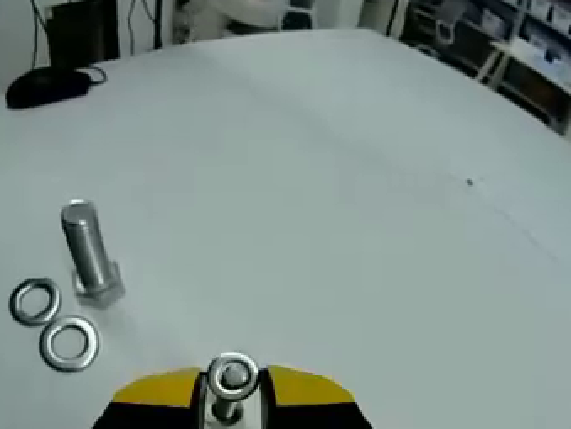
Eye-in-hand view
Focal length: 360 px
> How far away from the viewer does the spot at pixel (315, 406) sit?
8.4 centimetres
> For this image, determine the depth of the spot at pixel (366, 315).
23.0 centimetres
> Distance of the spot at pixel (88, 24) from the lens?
162.9 centimetres
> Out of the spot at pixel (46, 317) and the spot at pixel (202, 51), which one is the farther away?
the spot at pixel (202, 51)
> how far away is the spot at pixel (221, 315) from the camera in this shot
20.7 centimetres
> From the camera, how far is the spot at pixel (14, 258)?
19.3 centimetres
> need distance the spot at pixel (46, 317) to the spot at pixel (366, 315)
20.5 centimetres
